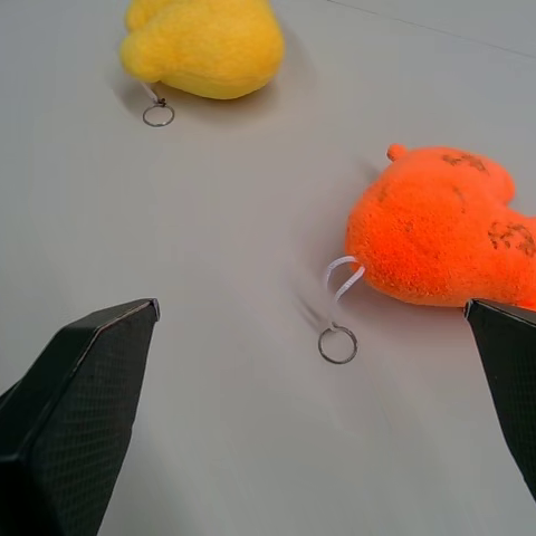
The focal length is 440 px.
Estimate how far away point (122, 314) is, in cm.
8.6
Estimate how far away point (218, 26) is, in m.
0.23
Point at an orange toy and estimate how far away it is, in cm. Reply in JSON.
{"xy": [443, 230], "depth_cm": 17.3}
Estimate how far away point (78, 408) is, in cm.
6.5
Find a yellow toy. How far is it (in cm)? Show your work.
Location: (202, 45)
Opposite edges: (120, 50), (284, 50)
Span in pixels = 284 - 120 = 164 px
Actual span ≈ 9.3 cm
Distance from the camera = focal length · actual span / span in pixels = 440 · 9.3 / 164 = 25.0 cm
